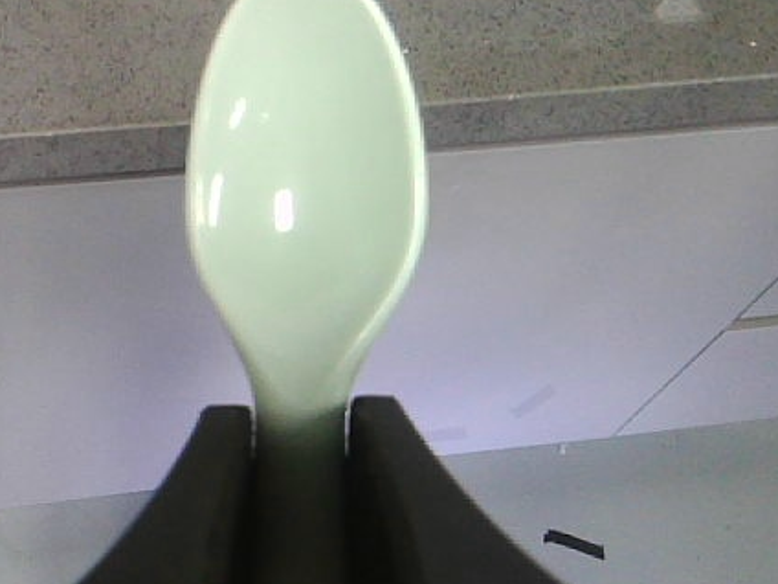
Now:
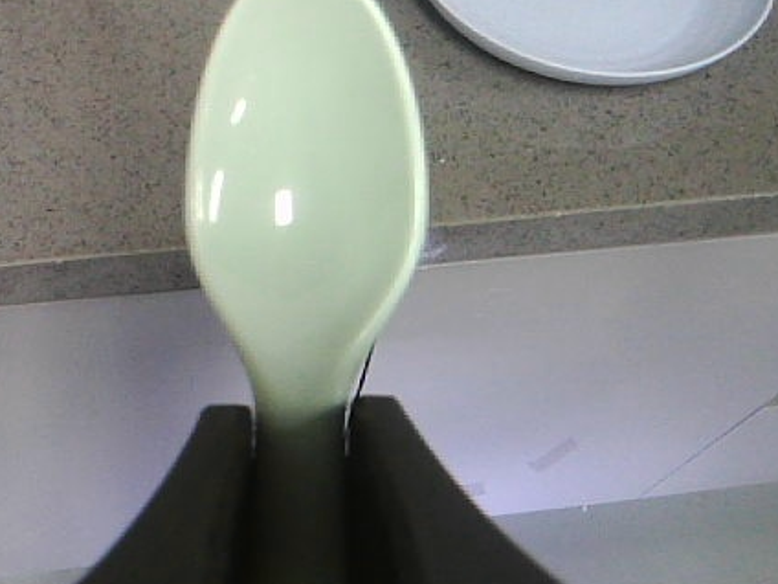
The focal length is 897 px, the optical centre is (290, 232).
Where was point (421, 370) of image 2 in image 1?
hidden
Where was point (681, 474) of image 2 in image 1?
[651, 409]
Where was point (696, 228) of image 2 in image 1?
[641, 117]
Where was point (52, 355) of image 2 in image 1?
[44, 244]
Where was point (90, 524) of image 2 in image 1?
[82, 448]
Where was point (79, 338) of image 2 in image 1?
[70, 225]
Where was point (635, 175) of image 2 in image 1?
[583, 64]
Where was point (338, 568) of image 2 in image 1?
on the gripper
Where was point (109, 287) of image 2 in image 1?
[96, 165]
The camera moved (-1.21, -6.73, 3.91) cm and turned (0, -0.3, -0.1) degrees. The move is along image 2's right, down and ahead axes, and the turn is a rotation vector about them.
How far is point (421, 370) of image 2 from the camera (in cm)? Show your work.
Match in image 1: hidden, so can't triangulate
Estimated depth ≈ 65.3 cm
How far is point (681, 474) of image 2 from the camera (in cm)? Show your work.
Match in image 1: (651, 409)
Lens distortion: small
Without the rotation = (651, 409) rotated by (0, 0.3, 0.1) degrees = (656, 410)
Parallax in y = 410 − 474 = -64 px
Pixels from centre = 410 − 232 = 178 px
Depth = (focal length × move down − pixels from centre × move ahead) ÷ parallax = (897 × (-6.73) − 178 × 3.91) ÷ (-64) = (-6036.81 − 695.98) ÷ (-64) = -6732.79 ÷ (-64) = 105.2 cm
